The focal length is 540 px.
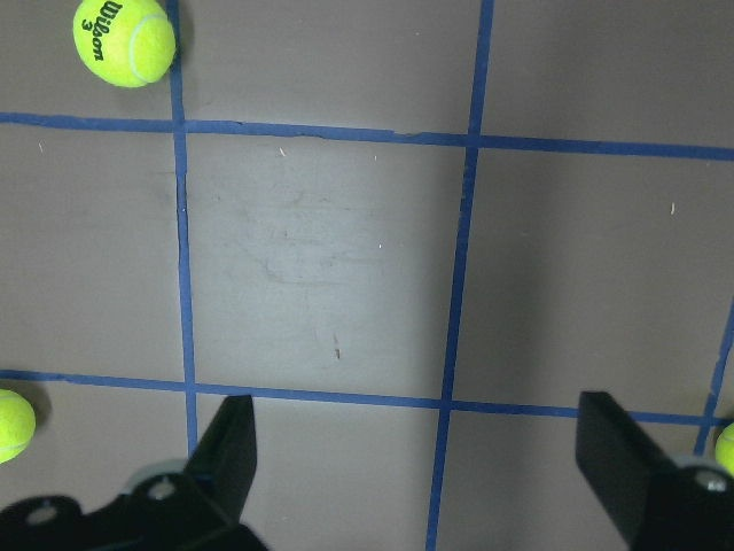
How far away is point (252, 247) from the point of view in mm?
461

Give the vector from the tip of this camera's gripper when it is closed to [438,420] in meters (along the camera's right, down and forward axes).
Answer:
(0.047, 0.099, 0.343)

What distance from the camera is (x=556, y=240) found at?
44.9 cm

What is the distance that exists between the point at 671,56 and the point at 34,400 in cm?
63.1

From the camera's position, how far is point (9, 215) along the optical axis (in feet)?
1.51

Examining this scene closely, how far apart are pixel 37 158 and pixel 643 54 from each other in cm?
49.3

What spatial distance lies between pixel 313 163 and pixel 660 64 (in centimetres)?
27.8

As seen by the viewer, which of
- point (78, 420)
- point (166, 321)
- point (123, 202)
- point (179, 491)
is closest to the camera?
point (179, 491)

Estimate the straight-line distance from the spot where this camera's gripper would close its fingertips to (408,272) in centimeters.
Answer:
30.6

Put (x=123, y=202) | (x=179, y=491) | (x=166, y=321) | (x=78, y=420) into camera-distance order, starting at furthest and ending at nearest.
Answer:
(x=78, y=420) > (x=166, y=321) > (x=123, y=202) > (x=179, y=491)

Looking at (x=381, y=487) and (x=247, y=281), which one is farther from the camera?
(x=381, y=487)

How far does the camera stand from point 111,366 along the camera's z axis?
50.0 cm

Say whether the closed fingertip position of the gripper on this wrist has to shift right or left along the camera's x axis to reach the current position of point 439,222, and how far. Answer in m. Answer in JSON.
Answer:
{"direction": "right", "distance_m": 0.041}

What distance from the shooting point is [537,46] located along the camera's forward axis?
0.41m

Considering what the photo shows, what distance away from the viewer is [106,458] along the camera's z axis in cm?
52.9

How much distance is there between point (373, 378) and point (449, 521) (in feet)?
0.57

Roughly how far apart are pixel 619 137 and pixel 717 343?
0.675 ft

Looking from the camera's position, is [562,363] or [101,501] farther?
[101,501]

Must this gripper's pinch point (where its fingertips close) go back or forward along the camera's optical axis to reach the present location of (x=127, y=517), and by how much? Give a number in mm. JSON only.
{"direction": "back", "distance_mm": 67}

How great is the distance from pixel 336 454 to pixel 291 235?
21.7 cm

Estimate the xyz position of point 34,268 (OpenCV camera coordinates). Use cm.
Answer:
(-30.3, -0.5, 47.4)

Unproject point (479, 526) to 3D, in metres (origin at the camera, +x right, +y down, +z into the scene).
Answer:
(0.103, 0.251, 0.534)

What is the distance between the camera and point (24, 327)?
492 millimetres

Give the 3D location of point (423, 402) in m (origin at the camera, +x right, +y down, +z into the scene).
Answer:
(0.044, 0.119, 0.497)

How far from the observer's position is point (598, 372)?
48.2cm

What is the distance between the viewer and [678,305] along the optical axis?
1.512 ft
